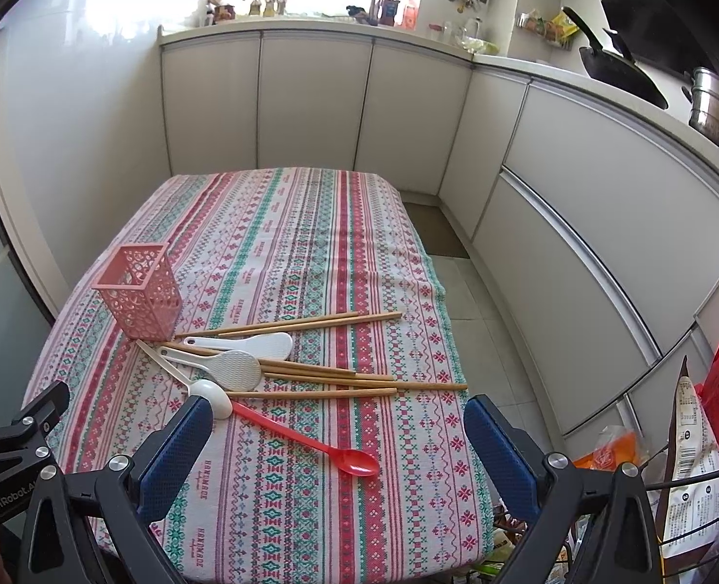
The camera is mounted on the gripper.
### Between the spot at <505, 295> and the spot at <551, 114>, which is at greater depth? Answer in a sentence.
The spot at <505, 295> is further away.

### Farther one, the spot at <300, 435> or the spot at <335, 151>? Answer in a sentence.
The spot at <335, 151> is farther.

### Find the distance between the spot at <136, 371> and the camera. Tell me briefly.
Maybe 0.256m.

